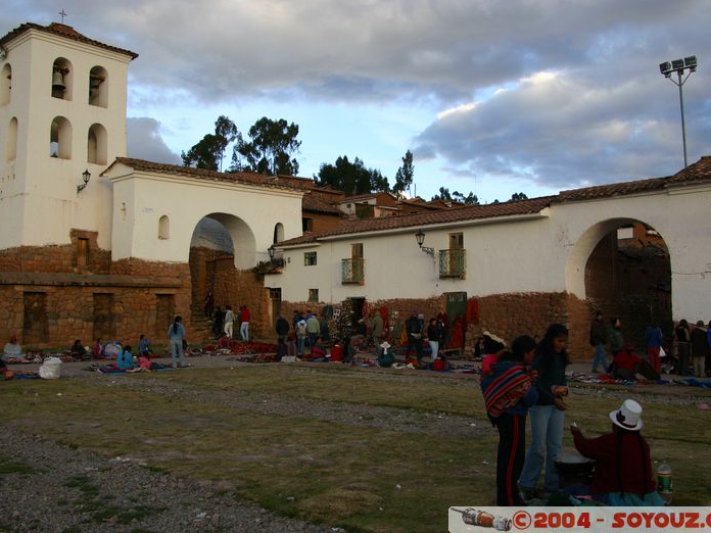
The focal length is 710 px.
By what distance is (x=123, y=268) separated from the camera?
27695 millimetres

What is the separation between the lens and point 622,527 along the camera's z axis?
4.91 metres

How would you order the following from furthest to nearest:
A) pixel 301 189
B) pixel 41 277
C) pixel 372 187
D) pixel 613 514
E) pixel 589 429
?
1. pixel 372 187
2. pixel 301 189
3. pixel 41 277
4. pixel 589 429
5. pixel 613 514

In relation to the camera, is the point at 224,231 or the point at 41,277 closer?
the point at 41,277

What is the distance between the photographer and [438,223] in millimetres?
24373

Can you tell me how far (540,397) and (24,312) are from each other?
21.4 metres

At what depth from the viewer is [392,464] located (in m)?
7.05

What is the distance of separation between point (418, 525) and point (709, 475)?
3.19 m

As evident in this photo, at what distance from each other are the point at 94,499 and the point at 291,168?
57.5 meters

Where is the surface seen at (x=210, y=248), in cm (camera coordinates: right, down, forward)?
(-711, -88, 3481)

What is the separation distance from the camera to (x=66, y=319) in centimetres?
2417

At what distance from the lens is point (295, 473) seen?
661cm

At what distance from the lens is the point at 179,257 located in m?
28.6

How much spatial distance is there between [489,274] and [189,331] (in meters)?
12.3

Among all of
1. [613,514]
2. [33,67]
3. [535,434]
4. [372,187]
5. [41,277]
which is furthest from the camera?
[372,187]

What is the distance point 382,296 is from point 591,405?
15.4m

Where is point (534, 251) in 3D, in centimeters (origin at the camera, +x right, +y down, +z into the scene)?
(549, -45, 2171)

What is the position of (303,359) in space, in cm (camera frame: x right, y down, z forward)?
(-153, 277, 2096)

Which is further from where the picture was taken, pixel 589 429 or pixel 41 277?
pixel 41 277

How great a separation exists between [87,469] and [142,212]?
21.9m

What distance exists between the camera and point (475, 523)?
4.88 m

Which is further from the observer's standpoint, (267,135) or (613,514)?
(267,135)

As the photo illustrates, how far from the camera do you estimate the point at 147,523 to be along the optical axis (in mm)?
5187
